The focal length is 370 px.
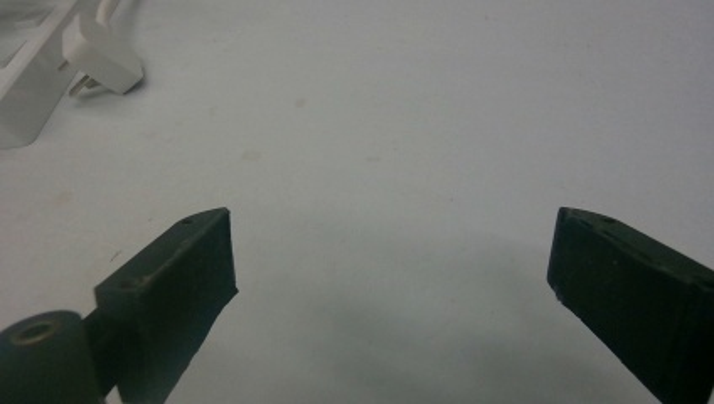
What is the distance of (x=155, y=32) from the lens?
265 millimetres

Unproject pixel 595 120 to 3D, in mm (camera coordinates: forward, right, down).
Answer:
(169, 112, -39)

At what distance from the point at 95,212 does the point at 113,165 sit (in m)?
0.029

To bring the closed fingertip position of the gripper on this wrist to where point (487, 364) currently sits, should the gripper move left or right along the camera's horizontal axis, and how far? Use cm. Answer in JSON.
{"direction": "right", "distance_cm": 3.1}

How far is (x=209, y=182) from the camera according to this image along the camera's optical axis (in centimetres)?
16.6

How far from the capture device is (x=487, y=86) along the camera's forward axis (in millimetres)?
191

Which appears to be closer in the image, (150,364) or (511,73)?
(150,364)

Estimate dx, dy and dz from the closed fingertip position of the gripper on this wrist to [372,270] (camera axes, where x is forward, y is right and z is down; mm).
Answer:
(20, -3, 16)

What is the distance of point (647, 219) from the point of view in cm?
13.5

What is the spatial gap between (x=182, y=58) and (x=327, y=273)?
0.192m

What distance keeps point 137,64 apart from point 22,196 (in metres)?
0.097

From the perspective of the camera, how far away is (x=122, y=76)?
0.208 meters

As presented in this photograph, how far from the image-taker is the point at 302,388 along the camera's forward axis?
110mm

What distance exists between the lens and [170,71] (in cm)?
23.0

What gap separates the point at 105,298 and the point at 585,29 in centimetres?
26.6

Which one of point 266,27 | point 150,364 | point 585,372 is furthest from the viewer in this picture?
point 266,27

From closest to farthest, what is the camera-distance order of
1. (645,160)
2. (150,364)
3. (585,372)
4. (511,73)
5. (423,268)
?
(150,364) → (585,372) → (423,268) → (645,160) → (511,73)

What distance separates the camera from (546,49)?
20.8 centimetres

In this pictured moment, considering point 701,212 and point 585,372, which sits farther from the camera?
point 701,212

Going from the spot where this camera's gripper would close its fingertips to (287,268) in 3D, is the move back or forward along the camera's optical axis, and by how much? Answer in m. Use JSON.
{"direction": "forward", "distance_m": 0.023}

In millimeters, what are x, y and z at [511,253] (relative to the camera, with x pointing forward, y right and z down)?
(131, 56, 18)

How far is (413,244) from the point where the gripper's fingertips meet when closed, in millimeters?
29

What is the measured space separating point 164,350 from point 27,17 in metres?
0.319

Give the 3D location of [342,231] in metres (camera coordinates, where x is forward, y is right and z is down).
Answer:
(0.143, -0.005, 0.011)

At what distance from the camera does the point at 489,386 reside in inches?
4.16

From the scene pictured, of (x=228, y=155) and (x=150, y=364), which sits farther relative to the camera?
(x=228, y=155)
